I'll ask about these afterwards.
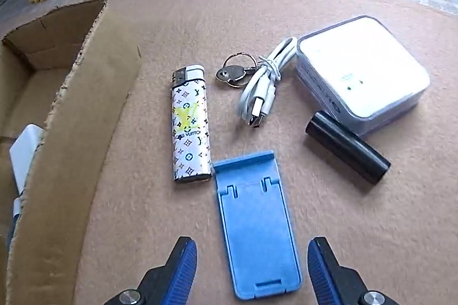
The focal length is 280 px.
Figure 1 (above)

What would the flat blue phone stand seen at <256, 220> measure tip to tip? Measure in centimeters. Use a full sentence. Lengthwise, the flat blue phone stand seen at <256, 220> comes in at around 7.8 cm.
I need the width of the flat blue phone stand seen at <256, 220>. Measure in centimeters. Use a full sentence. A grasp on the flat blue phone stand seen at <256, 220> requires a jaw opening of about 3.7 cm.
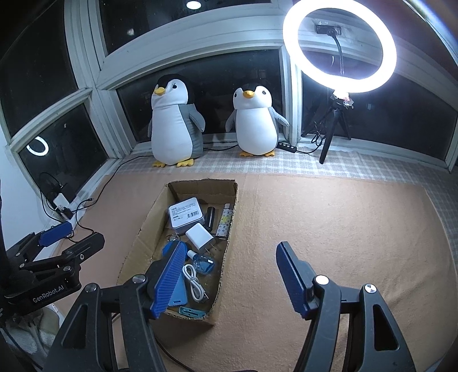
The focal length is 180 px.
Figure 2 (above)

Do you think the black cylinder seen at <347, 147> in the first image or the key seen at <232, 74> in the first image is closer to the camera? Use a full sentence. In the depth comparison of the black cylinder seen at <347, 147> in the first image and the key seen at <232, 74> in the first image, the closer one is the black cylinder.
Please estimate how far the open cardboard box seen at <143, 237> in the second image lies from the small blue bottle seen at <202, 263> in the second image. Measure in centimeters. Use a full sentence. The Euclidean distance from the open cardboard box seen at <143, 237> in the second image to the small blue bottle seen at <202, 263> in the second image measures 12.4 cm.
